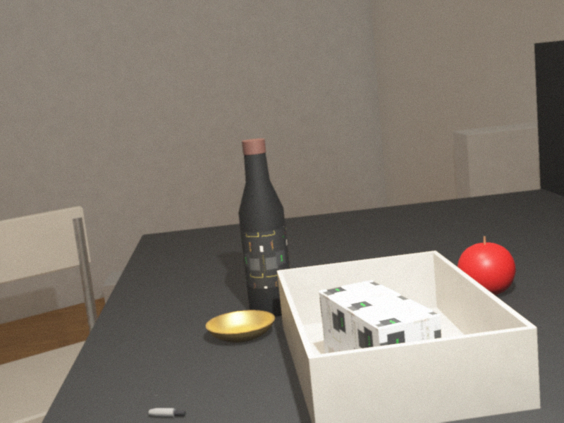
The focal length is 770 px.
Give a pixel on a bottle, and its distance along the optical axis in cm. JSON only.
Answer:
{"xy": [261, 231], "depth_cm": 98.7}

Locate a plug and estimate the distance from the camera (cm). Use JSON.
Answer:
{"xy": [166, 412], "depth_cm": 73.7}

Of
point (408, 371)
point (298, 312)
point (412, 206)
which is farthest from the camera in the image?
point (412, 206)

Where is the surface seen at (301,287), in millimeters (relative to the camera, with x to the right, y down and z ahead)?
(24, 94, 948)

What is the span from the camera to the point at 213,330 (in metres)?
0.946

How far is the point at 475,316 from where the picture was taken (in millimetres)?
817

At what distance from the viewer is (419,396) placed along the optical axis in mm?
668

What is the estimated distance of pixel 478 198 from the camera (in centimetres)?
166.1

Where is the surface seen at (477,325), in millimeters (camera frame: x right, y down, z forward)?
(207, 120, 813)

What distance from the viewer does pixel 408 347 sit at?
0.659 meters

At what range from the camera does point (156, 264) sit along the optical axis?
1366mm

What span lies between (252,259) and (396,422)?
0.378m

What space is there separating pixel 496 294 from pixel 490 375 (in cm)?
33.6

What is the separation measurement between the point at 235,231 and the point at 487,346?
959mm

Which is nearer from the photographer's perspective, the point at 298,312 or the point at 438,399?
the point at 438,399

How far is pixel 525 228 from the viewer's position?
1345 millimetres

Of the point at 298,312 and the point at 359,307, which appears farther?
the point at 298,312

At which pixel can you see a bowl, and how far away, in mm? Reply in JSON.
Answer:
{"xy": [240, 325], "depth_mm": 972}

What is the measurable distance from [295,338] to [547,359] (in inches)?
10.17

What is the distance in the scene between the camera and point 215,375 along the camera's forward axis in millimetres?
833
